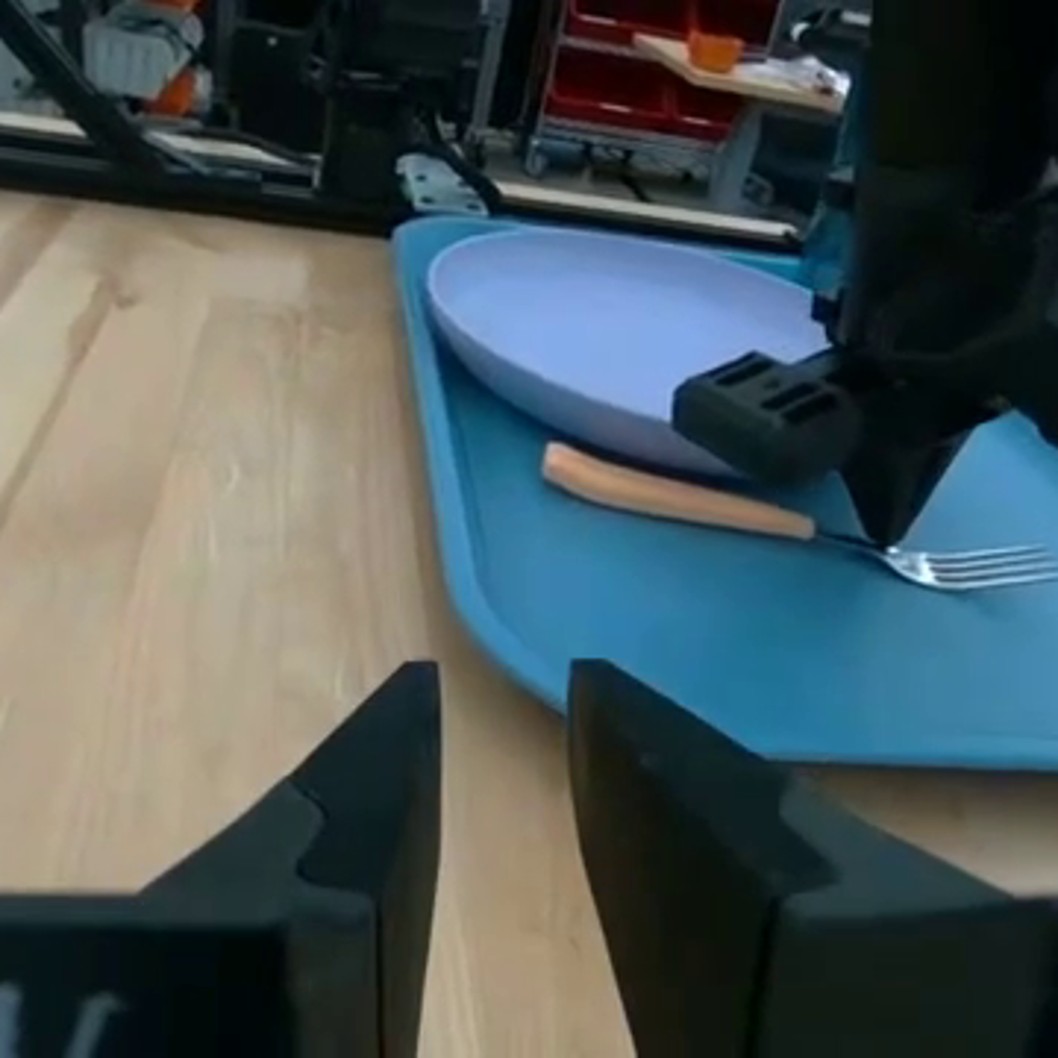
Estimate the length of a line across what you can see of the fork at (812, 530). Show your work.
Real size ~ 20.5 cm
Edges: (546, 473), (1049, 581)
Size in pixels = sqrt((1049 - 546)**2 + (581 - 473)**2) = 514 px
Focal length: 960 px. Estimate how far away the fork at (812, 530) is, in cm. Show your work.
Distance from the camera = focal length * real size / size in pixels = 960 * 20.5 / 514 = 38.3 cm
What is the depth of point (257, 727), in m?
0.253
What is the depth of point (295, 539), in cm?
32.4
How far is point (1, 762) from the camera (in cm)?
23.0
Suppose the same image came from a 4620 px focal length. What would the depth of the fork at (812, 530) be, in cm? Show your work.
Distance from the camera = focal length * real size / size in pixels = 4620 * 20.5 / 514 = 184.3 cm
